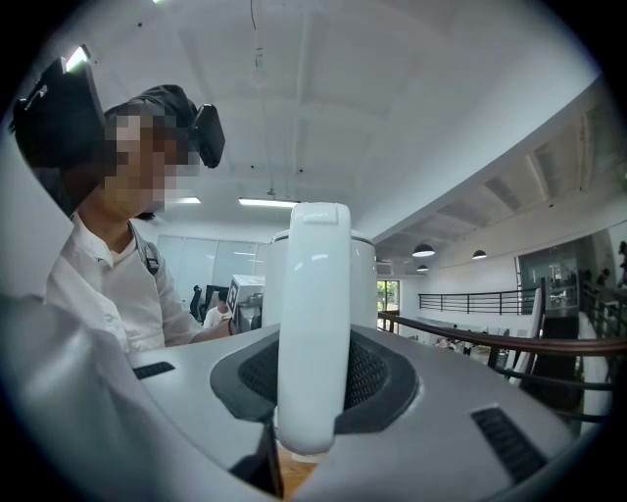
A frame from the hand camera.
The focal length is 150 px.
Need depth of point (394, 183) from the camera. about 1.84 m
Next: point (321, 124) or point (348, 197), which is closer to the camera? point (321, 124)
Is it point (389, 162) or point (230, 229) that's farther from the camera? point (230, 229)
